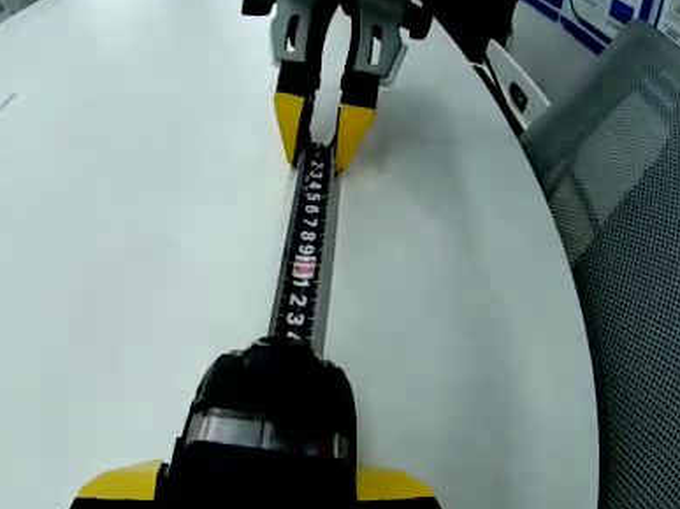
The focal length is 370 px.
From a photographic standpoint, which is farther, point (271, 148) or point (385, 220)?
point (271, 148)

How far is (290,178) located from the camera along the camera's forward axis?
24.8 cm

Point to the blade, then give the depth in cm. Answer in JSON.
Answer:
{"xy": [310, 236], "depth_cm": 21.3}

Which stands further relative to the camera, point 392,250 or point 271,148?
point 271,148

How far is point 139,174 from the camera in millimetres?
237

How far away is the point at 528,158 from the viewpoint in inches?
13.21

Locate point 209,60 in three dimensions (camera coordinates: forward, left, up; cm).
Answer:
(35.8, 13.3, 21.9)

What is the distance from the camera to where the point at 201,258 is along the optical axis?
0.659ft

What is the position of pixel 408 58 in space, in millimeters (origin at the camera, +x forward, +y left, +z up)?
(413, -92, 240)

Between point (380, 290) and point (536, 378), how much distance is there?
0.11m

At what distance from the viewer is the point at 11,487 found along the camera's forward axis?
10.3cm

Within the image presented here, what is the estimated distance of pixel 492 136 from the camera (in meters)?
0.33

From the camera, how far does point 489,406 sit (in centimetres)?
17.3

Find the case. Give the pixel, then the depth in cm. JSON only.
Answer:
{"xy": [260, 462], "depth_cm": 7.2}

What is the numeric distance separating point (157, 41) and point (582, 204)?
20.51 inches

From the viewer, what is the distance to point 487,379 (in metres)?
0.18

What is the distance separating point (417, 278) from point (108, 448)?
186 mm

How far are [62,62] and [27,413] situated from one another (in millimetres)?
491

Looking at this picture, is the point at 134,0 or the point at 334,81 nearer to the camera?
the point at 334,81
